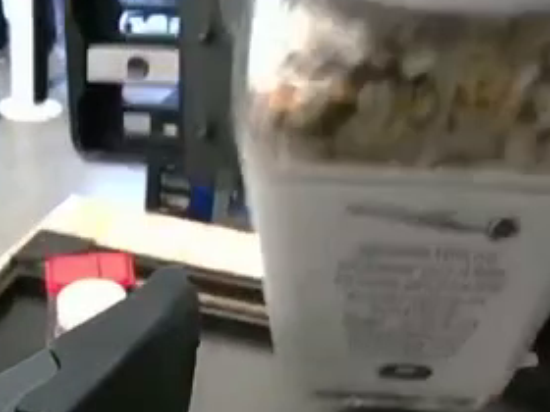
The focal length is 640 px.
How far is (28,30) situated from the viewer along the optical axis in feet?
10.077

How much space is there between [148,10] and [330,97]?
0.121m

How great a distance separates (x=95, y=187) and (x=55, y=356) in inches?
102.40

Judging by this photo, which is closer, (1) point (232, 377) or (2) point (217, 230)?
(1) point (232, 377)

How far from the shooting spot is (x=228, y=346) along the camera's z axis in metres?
0.595

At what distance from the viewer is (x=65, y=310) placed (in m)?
0.431

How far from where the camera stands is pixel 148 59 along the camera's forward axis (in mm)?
179

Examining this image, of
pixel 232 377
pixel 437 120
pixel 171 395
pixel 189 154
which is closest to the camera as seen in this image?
pixel 437 120

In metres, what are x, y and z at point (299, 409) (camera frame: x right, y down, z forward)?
(0.021, 0.169, 0.534)

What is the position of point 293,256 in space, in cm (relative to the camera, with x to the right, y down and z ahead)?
(0.3, 0.7, 8.8)

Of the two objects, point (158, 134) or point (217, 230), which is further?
point (217, 230)

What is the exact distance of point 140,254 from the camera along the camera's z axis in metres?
0.674

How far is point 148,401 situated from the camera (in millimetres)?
80

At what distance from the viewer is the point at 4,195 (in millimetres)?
2437

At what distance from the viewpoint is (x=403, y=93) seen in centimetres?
6.7

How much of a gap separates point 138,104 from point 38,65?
10.602ft

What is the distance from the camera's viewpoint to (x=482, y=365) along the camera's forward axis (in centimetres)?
10.8

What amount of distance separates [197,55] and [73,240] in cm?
55.3

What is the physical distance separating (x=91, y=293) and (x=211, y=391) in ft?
0.504

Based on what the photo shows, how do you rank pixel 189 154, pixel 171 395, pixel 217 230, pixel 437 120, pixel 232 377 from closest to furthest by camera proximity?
pixel 437 120
pixel 171 395
pixel 189 154
pixel 232 377
pixel 217 230

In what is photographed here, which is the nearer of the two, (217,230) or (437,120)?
(437,120)

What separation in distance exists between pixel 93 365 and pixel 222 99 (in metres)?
0.100

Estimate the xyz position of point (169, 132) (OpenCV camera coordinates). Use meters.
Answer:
(-0.031, -0.022, 0.189)
